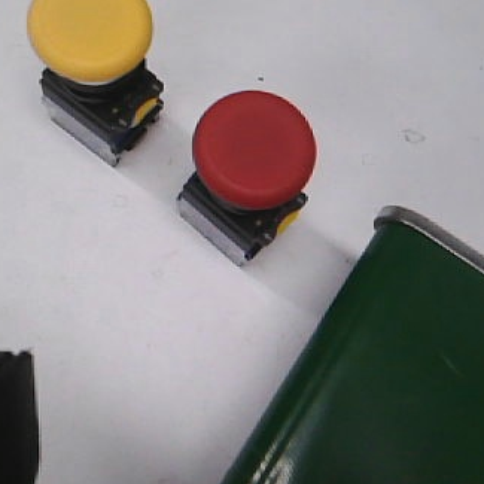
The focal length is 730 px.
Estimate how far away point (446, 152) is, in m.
0.315
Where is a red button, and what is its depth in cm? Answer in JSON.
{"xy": [253, 142], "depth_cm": 22.4}
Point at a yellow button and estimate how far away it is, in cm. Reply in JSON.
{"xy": [88, 18], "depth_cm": 22.9}
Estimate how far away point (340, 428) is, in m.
0.208
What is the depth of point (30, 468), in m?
0.110
